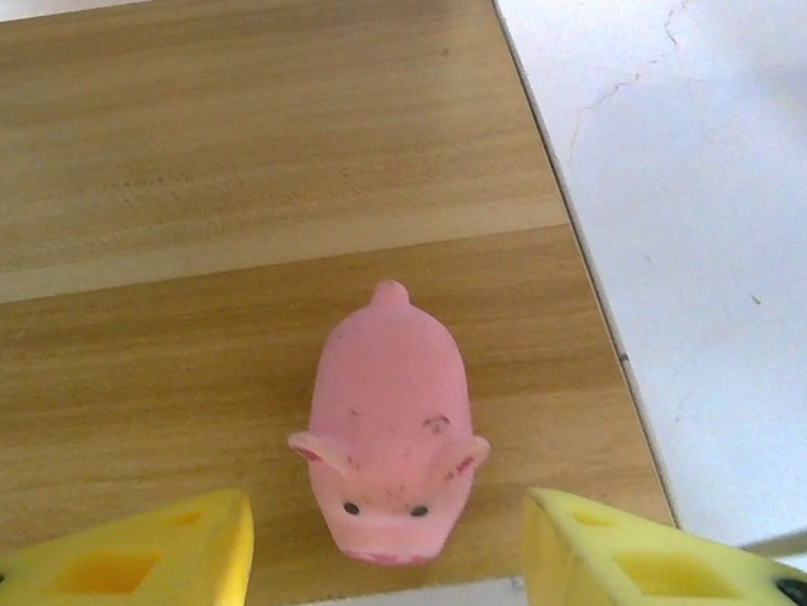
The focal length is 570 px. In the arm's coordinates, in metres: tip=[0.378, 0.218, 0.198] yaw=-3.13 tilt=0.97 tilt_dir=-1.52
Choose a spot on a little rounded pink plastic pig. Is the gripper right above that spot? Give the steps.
Little rounded pink plastic pig: at (389, 424)
Going straight down, the gripper lands at: (388, 521)
Offset right in the image: about 0.001 m
Offset up in the image: about 0.015 m
Image right, in the arm's axes = (cos(yaw), sin(yaw)) = (cos(-3.13), sin(-3.13)) = (-1.000, -0.012)
Image up, in the arm's axes = (-sin(yaw), cos(yaw)) = (0.012, -1.000)
Move = offset right * image right + offset up * image up = 0.001 * (-1.000, -0.012) + 0.015 * (0.012, -1.000) = (-0.001, -0.015) m
Target = tip + move = (0.378, 0.218) + (-0.001, -0.015) = (0.377, 0.203) m
Length of the move = sqrt((-0.001)^2 + (-0.015)^2) = 0.015 m
Lined up (within 0.02 m)? 0.015 < 0.02, so yes
